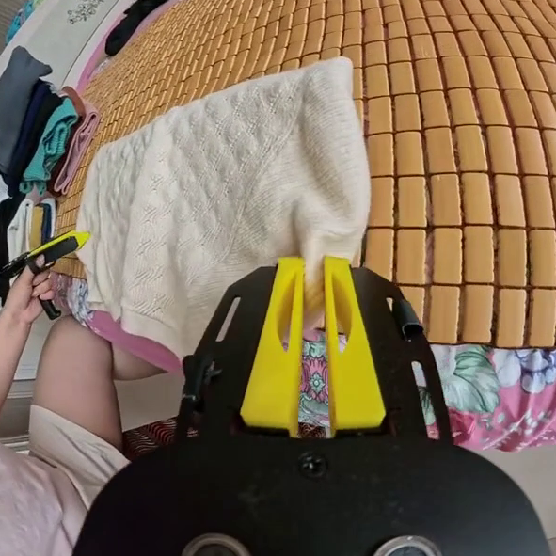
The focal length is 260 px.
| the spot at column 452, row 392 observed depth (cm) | 14.0 |
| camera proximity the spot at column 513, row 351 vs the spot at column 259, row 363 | spot at column 259, row 363 |
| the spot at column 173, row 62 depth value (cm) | 37.3 |
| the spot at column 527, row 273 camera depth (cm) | 11.6 |
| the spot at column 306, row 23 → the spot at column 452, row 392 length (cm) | 39.6 |
